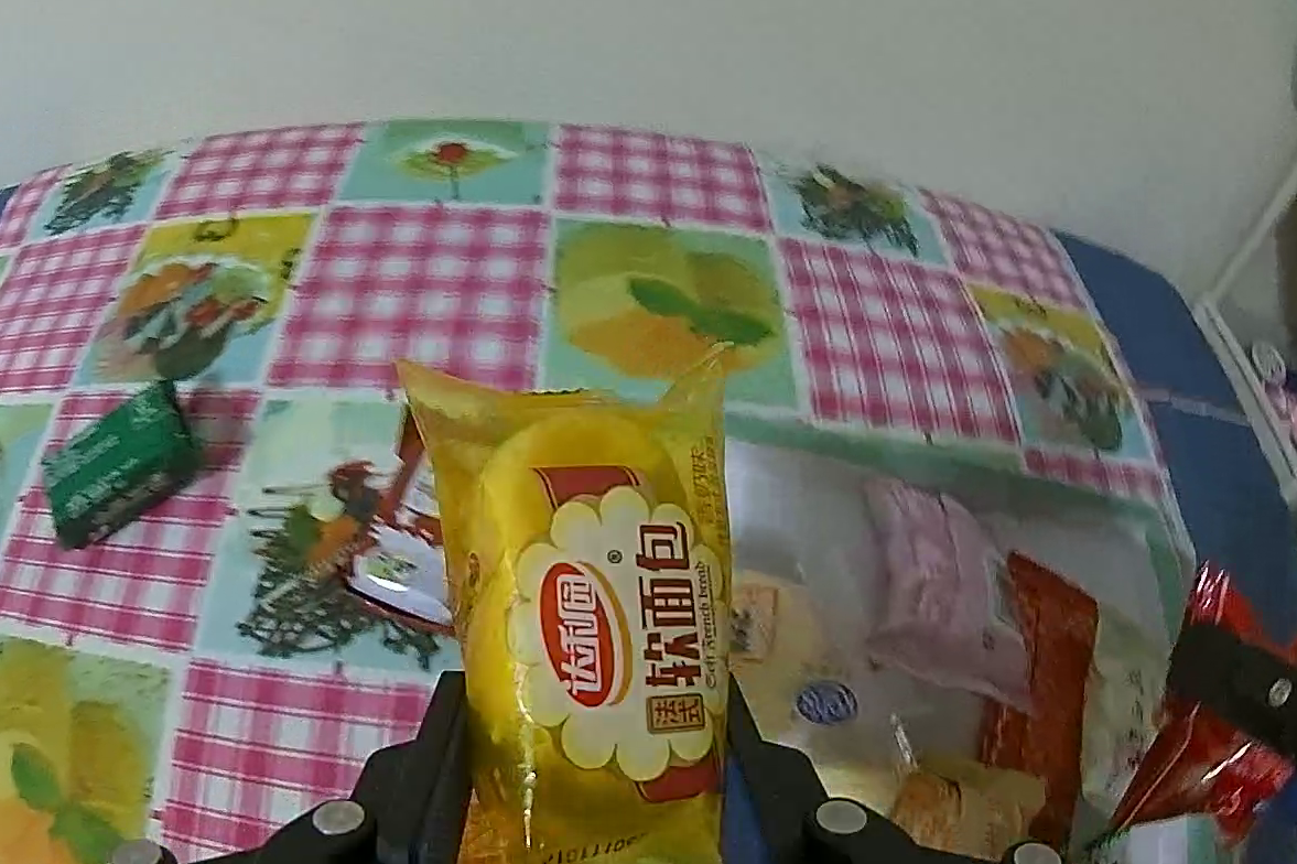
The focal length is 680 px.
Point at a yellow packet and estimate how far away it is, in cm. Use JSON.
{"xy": [586, 529], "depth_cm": 9.7}
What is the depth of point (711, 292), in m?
0.314
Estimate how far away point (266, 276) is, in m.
0.305
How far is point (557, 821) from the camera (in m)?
0.090
